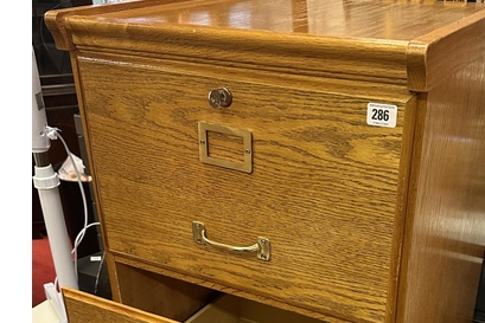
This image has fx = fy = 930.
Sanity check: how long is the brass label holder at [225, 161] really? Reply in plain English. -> Around 0.08 m long.
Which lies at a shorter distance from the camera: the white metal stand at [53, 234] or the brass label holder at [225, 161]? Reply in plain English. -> Closer: the brass label holder
